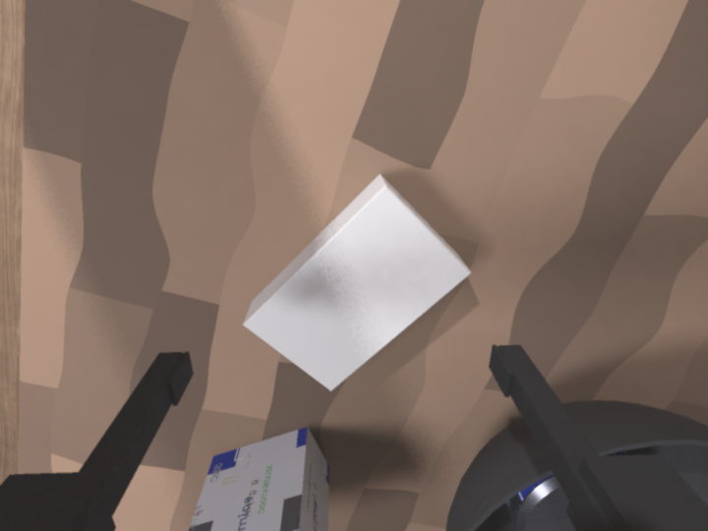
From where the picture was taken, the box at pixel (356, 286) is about 0.192 metres away.
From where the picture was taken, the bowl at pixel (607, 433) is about 0.186 metres away.
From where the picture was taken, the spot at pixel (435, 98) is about 0.186 metres away.
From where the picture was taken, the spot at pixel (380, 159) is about 0.195 metres away.
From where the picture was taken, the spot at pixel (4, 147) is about 0.855 metres away.
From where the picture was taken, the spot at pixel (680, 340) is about 0.246 metres away.
